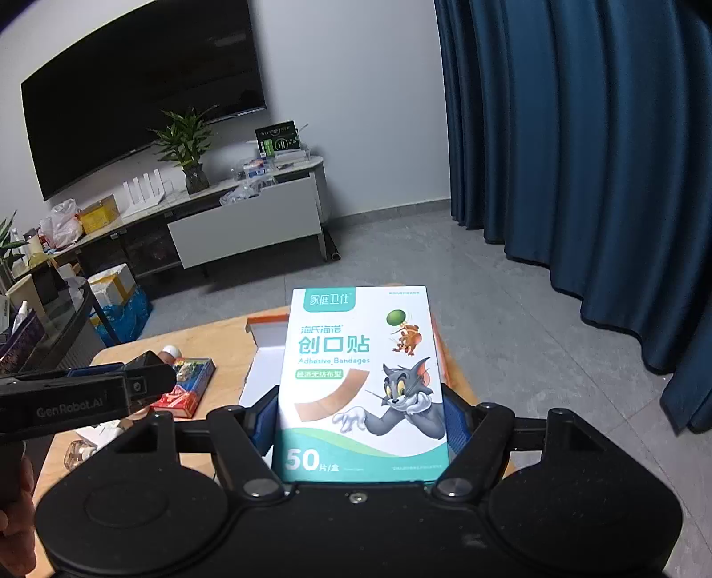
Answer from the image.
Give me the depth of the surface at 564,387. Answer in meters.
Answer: 0.75 m
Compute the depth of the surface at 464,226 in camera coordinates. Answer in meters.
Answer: 1.67 m
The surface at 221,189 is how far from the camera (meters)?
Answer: 1.21 m
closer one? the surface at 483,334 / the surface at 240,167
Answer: The surface at 483,334
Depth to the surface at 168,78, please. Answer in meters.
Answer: 1.08 m
